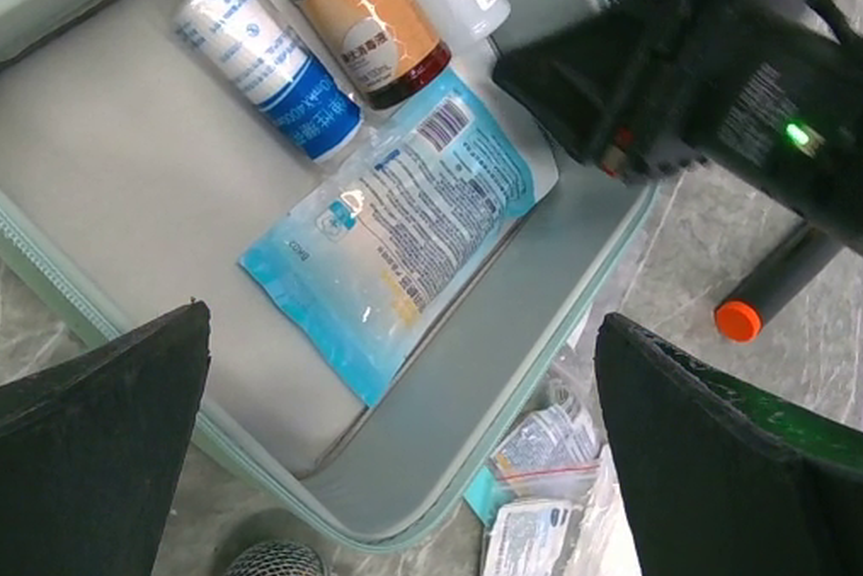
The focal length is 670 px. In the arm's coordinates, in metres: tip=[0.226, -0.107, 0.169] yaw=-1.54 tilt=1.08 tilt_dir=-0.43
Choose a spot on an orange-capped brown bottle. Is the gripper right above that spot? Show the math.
Orange-capped brown bottle: at (354, 0)
Where the gripper would land: (176, 295)
Error right in the image ~ 0.057 m
Error up in the image ~ 0.122 m
Image right, in the arm's axes = (cos(yaw), sin(yaw)) = (cos(-1.54), sin(-1.54)) = (0.031, -1.000)
Image up, in the arm's axes = (-sin(yaw), cos(yaw)) = (1.000, 0.031)
Move = error right * image right + error up * image up = 0.057 * (0.031, -1.000) + 0.122 * (1.000, 0.031) = (0.124, -0.053) m
Goal = tip + move = (0.226, -0.107) + (0.124, -0.053) = (0.350, -0.160) m
Distance to move = sqrt(0.124**2 + (-0.053)**2) = 0.135 m
Lined up (within 0.02 m)? 0.135 >= 0.02, so no
